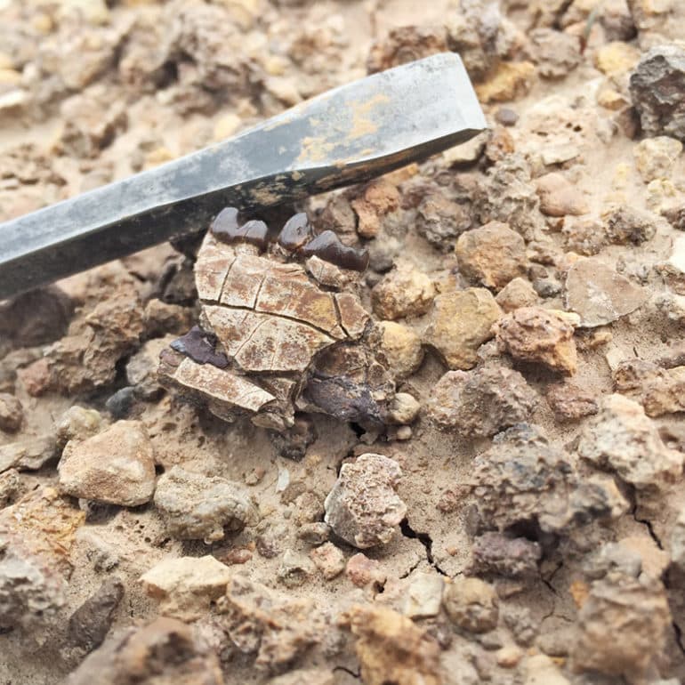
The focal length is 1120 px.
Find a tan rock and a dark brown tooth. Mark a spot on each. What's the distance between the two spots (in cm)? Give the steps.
Tan rock: at (110, 466), depth ≈ 28.3 cm
Dark brown tooth: at (336, 252), depth ≈ 28.8 cm
Gap across the image ≈ 7.9 cm
Depth gap = 28.8 − 28.3 = 0.5 cm
Total distance = √(gap across the image² + depth gap²) = √(7.9² + 0.5²) = 7.9 cm
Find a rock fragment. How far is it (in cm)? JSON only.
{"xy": [537, 486], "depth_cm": 25.3}
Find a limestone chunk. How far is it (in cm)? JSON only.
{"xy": [202, 505], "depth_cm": 27.2}
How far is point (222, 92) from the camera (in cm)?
37.8
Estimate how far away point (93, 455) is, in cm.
28.6
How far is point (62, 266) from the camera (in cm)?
31.2
